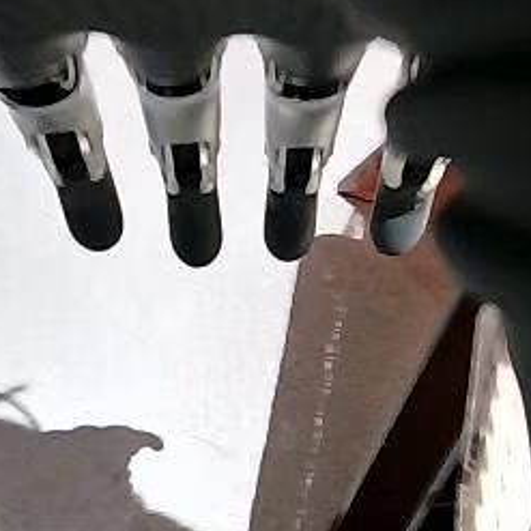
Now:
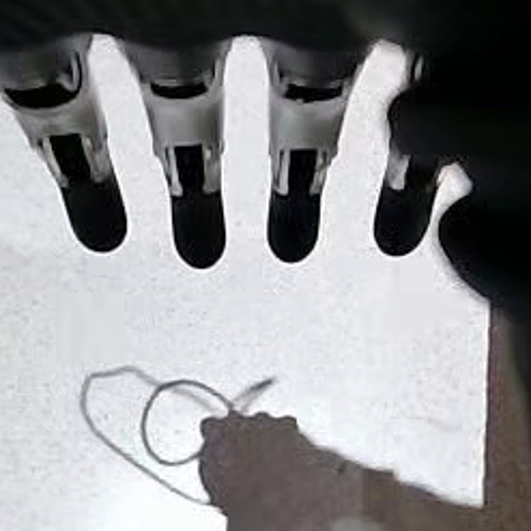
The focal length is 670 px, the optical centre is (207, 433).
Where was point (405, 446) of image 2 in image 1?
[182, 465]
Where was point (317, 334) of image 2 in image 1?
[111, 339]
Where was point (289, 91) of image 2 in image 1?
on the gripper
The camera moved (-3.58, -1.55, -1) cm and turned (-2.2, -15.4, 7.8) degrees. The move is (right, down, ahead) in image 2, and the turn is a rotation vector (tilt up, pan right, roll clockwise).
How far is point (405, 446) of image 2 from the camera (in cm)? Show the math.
Match in image 1: (182, 465)
Lens distortion: small
With the camera's turn undone = (182, 465) rotated by (2.2, 15.4, -7.8) degrees = (367, 430)
Parallax in x = 367 - 405 = -38 px
Pixels from centre = 367 - 207 = 160 px
Depth = (focal length · move right - pixels from centre · move ahead) / parallax = (670 · (-3.58) - 160 · (-1)) / (-38) = (-2398.6 - (-160)) / (-38) = -2238.6 / (-38) = 58.9 cm
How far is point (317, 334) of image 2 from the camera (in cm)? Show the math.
Match in image 1: (111, 339)
Lens distortion: small
With the camera's turn undone = (111, 339) rotated by (2.2, 15.4, -7.8) degrees = (278, 315)
Parallax in x = 278 - 317 = -39 px
Pixels from centre = 278 - 207 = 71 px
Depth = (focal length · move right - pixels from centre · move ahead) / parallax = (670 · (-3.58) - 71 · (-1)) / (-39) = (-2398.6 - (-71)) / (-39) = -2327.6 / (-39) = 59.7 cm
